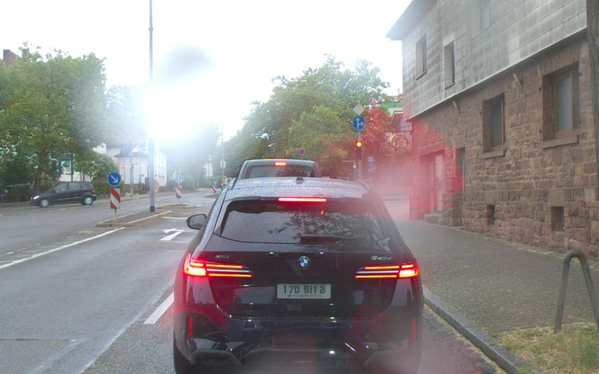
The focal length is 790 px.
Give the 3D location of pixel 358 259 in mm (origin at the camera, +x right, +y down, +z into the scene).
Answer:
(401, 470, 5381)

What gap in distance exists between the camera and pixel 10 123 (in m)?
53.9

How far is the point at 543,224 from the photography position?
1507 centimetres

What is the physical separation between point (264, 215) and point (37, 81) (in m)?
55.2

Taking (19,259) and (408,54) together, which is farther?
(408,54)

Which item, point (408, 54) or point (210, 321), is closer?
point (210, 321)

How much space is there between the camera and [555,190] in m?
14.4

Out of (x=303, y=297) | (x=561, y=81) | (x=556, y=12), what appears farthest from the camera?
(x=561, y=81)

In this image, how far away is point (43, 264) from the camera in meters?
14.0

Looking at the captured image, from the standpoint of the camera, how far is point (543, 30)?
14344mm

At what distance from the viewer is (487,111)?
19.1 m

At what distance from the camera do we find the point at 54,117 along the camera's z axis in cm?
5538

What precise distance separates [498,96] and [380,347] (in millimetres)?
13990

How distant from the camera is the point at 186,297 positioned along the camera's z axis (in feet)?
17.4

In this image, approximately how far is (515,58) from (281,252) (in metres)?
12.0

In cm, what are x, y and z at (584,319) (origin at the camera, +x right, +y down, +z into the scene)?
(276, 122, 766)

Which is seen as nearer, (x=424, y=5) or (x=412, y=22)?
(x=424, y=5)

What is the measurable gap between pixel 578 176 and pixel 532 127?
7.76 feet

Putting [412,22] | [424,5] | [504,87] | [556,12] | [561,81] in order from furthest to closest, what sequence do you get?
1. [412,22]
2. [424,5]
3. [504,87]
4. [561,81]
5. [556,12]

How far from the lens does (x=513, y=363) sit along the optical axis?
5639 mm

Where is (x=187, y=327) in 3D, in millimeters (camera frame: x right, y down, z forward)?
(-749, 894, 5278)

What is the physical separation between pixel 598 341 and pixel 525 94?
11001mm

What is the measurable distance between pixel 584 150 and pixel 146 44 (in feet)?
71.3
